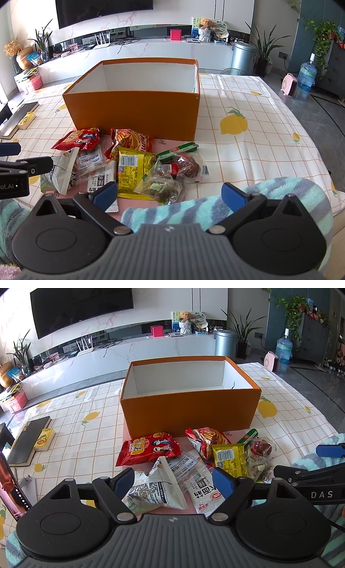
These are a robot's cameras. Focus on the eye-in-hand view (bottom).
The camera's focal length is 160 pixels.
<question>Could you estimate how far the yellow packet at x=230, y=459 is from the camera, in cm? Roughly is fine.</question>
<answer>Roughly 28 cm from the viewpoint.</answer>
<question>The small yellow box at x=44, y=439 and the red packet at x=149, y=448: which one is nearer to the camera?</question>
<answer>The red packet is in front.</answer>
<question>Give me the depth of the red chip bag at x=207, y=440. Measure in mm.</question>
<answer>About 293 mm from the camera.</answer>
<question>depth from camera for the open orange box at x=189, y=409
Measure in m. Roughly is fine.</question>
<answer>0.32 m.</answer>
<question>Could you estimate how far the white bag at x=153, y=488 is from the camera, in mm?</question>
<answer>Roughly 214 mm.</answer>
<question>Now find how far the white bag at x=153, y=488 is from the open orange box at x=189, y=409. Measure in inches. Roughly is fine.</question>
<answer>That's roughly 7 in.</answer>
